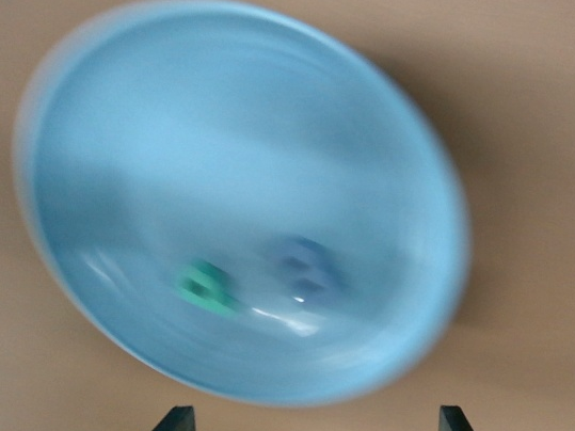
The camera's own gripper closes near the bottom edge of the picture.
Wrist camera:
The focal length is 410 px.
If I'm looking through this camera, how far away is the blue plate at pixel (128, 136)?
18.7 cm.
Report the horizontal and vertical correction that brings the gripper in line with the blue plate at pixel (128, 136).
Left 8.8 cm, up 11.6 cm.
